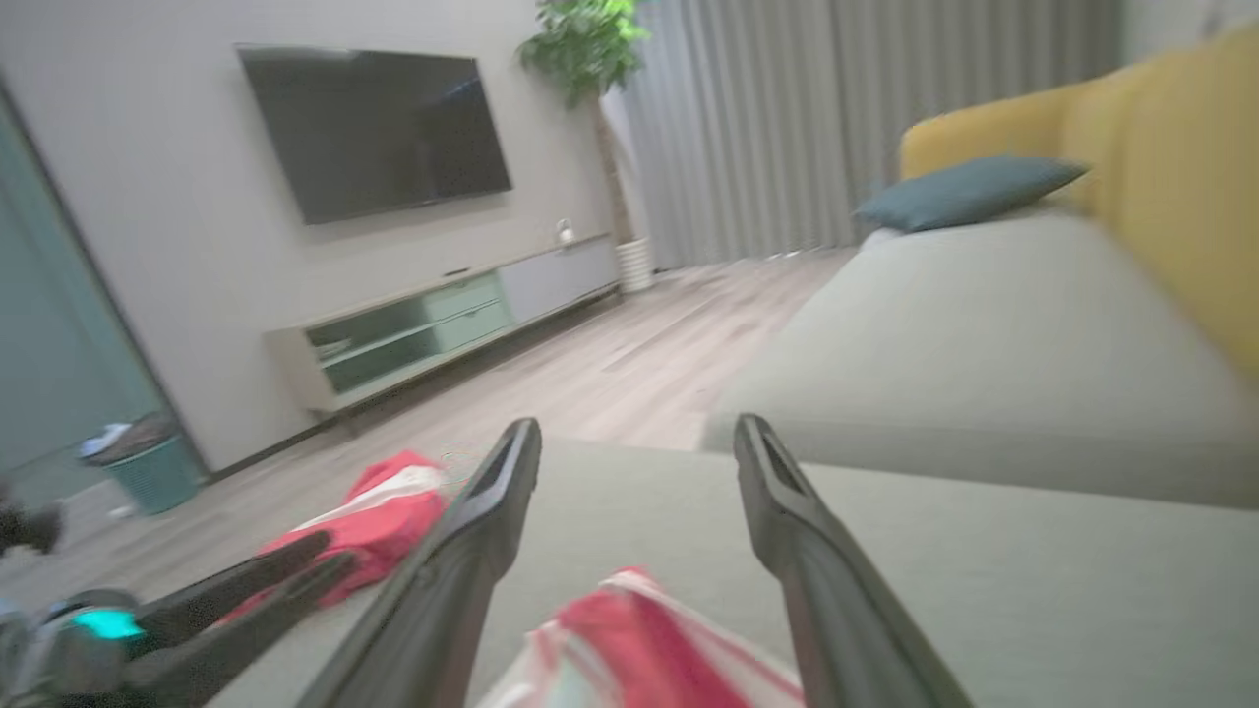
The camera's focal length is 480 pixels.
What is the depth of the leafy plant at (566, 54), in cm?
303.1
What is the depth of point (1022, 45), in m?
2.495
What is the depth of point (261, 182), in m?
2.012
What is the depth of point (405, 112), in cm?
240.2
